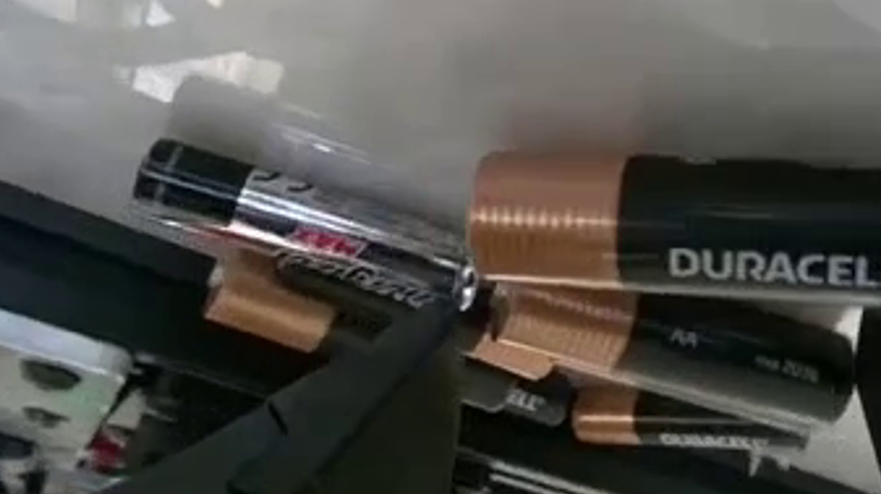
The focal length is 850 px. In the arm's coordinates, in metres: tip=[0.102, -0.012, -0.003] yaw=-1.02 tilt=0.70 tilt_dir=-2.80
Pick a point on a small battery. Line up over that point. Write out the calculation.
Small battery: at (631, 223)
Spot straight below the gripper: (645, 332)
Error right in the picture ≈ -0.003 m
Error up in the picture ≈ 0.027 m
Picture right, in the arm's axes = (cos(yaw), sin(yaw)) = (cos(-1.02), sin(-1.02)) = (0.523, -0.852)
Picture up, in the arm's axes = (-sin(yaw), cos(yaw)) = (0.852, 0.523)
Move = error right × picture right + error up × picture up = -0.003 × (0.523, -0.852) + 0.027 × (0.852, 0.523) = (0.021, 0.017) m
New position = tip + move = (0.102, -0.012) + (0.021, 0.017) = (0.123, 0.005) m
Length of the move = √(0.021² + 0.017²) = 0.027 m
Lined up before moving (within 0.02 m)? 0.027 ≥ 0.02, so no
